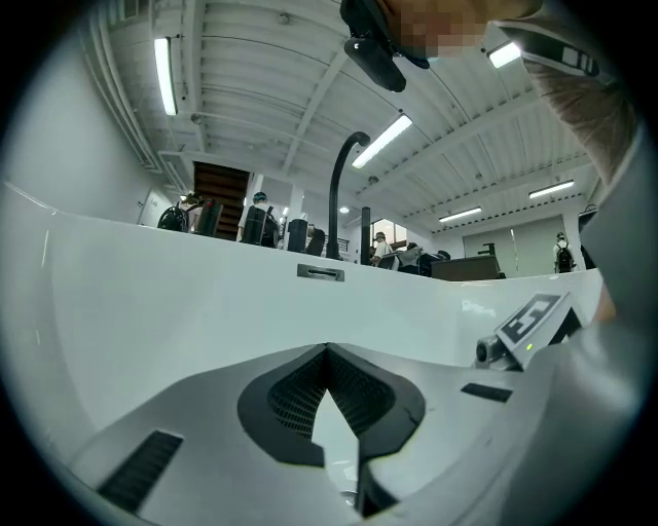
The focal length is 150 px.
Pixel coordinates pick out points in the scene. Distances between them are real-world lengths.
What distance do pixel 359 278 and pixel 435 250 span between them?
6.278m

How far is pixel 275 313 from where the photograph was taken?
26.3 centimetres

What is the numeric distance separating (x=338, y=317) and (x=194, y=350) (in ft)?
0.905

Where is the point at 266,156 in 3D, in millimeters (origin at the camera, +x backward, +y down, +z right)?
(-2554, -2070, -1217)

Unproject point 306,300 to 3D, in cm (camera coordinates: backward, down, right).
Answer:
(-29.7, 7.4, -4.4)

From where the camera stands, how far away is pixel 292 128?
196.5 centimetres

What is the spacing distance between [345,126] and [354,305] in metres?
2.662

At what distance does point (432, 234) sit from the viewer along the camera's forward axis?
17.523ft

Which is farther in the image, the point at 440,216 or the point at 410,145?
the point at 440,216

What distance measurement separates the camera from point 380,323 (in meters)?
0.373

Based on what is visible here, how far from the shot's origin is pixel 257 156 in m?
2.497

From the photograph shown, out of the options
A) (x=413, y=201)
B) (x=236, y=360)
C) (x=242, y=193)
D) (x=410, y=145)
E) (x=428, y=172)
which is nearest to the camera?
(x=236, y=360)

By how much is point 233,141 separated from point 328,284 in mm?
3325

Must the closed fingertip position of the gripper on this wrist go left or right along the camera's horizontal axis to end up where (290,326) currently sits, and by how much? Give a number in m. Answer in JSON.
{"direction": "left", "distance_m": 0.080}

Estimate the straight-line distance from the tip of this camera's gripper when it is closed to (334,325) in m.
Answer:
0.218

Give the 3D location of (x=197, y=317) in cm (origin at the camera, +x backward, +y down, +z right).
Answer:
(-20.0, 9.0, -21.4)

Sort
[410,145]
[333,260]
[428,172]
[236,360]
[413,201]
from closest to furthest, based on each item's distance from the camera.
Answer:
[236,360]
[333,260]
[410,145]
[428,172]
[413,201]

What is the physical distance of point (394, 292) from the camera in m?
0.415

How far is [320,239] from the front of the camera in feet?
7.687

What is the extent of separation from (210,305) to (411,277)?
0.529 m

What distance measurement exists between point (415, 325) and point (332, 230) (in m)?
0.395

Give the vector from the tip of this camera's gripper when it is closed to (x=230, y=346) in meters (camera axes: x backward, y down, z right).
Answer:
(-0.105, 0.088, -0.172)

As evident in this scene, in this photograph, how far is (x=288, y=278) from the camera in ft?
0.947

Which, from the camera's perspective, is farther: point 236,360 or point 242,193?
point 242,193

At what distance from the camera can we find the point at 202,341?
19.4cm

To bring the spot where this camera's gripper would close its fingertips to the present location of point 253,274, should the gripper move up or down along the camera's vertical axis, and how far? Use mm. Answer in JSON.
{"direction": "up", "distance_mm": 32}

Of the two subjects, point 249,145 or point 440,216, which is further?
point 440,216
